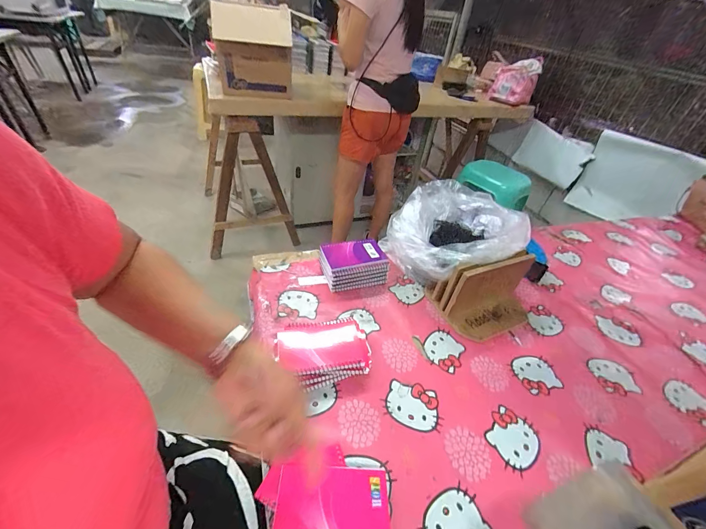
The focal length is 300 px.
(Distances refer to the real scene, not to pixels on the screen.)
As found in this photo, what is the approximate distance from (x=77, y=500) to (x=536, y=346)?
66.9 centimetres

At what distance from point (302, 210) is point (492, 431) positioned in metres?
1.757

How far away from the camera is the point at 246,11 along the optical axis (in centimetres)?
104.1

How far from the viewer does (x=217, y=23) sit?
1.088 m

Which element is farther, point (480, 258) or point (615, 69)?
point (615, 69)

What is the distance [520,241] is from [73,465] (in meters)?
0.644

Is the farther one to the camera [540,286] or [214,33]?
[214,33]

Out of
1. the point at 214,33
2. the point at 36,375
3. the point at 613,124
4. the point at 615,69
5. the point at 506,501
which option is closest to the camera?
the point at 36,375

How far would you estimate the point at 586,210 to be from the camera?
1.518 metres

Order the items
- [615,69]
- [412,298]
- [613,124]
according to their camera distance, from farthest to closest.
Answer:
1. [613,124]
2. [615,69]
3. [412,298]

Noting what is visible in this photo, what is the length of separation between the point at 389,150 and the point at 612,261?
2.821 ft

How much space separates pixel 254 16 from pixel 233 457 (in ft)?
4.259

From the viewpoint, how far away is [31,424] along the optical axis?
0.561 ft

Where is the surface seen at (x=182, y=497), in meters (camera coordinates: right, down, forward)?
(-0.208, 0.285, 0.367)

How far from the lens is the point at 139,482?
237 mm

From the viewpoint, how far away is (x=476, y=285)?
0.582 meters

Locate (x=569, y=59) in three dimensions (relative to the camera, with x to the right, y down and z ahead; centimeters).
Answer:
(107.9, -102.0, 150.1)

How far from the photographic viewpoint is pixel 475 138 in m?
2.032

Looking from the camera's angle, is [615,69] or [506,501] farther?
[615,69]

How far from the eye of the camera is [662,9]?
154.9 centimetres

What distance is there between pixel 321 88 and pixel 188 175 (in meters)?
1.335

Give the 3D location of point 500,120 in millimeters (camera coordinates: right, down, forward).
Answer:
(866, -847, 1772)

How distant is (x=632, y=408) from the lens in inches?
20.26
